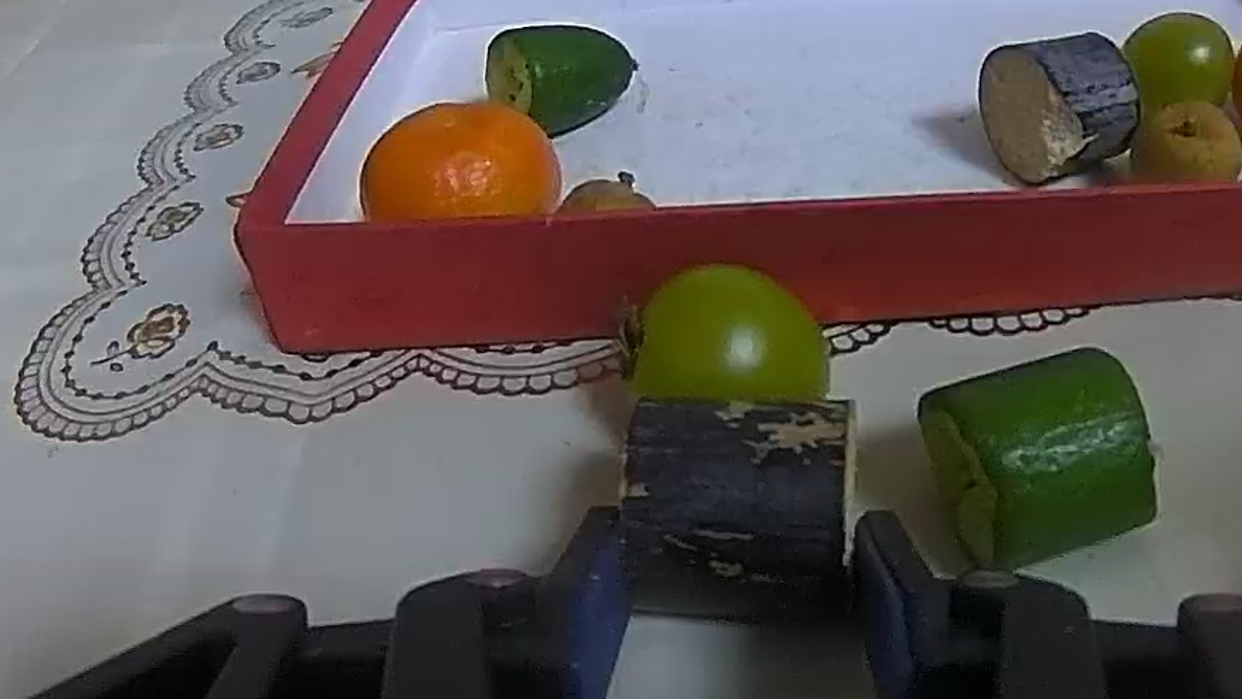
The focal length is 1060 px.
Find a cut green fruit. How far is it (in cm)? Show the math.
Position in the image: (1039, 450)
Opposite edges: (1016, 366), (1069, 550)
Size in the image = sqrt((1069 - 1016)^2 + (550 - 366)^2) = 191 px
Actual size ≈ 3.0 cm
Distance from the camera = focal length * actual size / size in the image = 1060 * 3.0 / 191 = 16.6 cm
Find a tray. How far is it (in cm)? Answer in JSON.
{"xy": [794, 122], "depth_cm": 28.9}
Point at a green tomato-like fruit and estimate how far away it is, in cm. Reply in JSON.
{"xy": [716, 333], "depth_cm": 17.6}
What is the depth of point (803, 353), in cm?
18.1
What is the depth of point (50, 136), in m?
0.321
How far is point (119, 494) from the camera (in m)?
0.184
